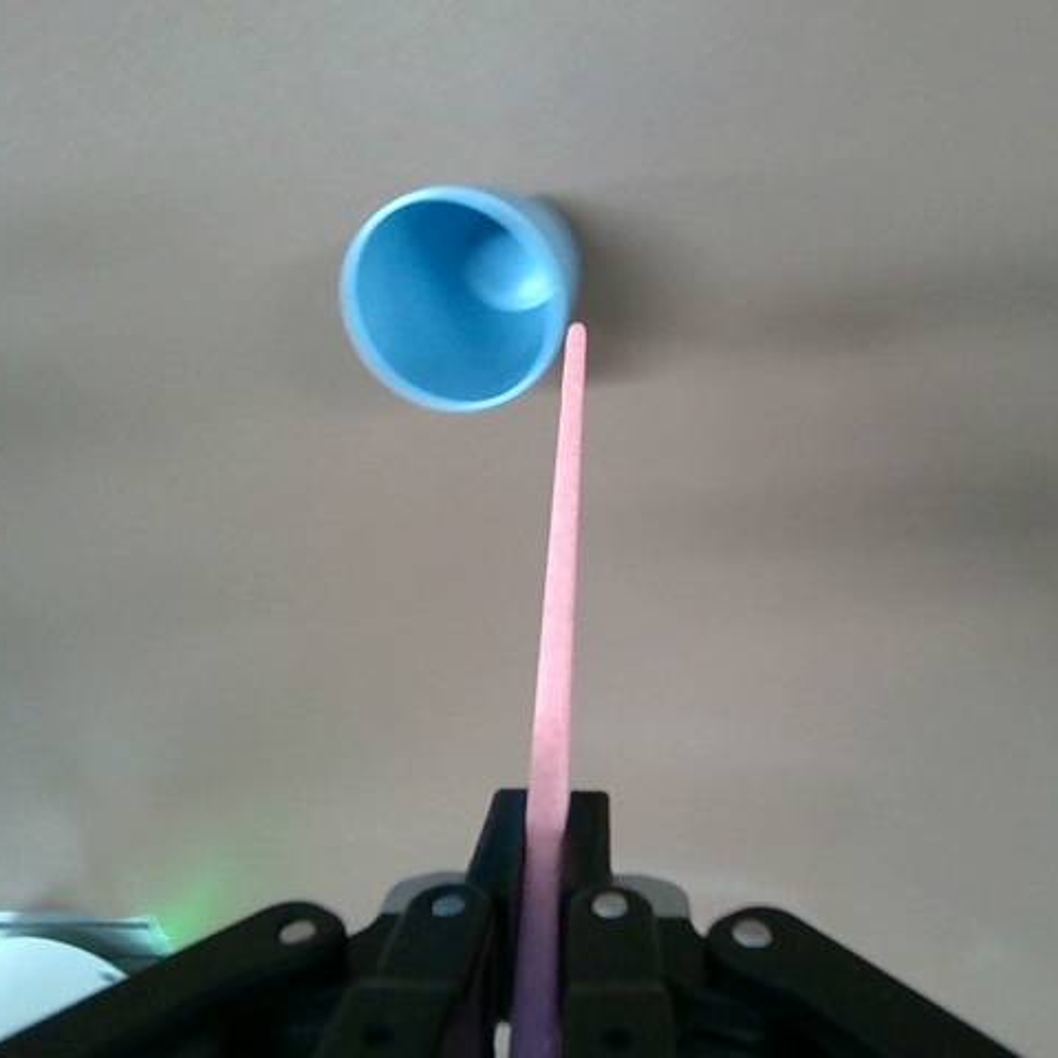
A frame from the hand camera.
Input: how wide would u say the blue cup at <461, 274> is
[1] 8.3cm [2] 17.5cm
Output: 1
